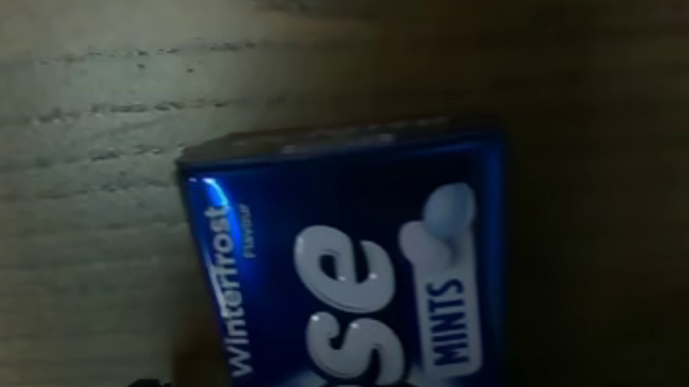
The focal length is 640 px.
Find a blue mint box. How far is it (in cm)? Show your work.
Pixel: (360, 342)
Endpoints: (221, 331), (501, 326)
Size in pixels = √((501 − 221)² + (331 − 326)²) = 280 px
Real size ≈ 3.7 cm
Distance from the camera = focal length × real size ÷ size in pixels = 640 × 3.7 ÷ 280 = 8.5 cm
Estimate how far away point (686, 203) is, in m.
0.100
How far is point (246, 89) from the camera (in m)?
0.097
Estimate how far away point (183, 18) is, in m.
0.095
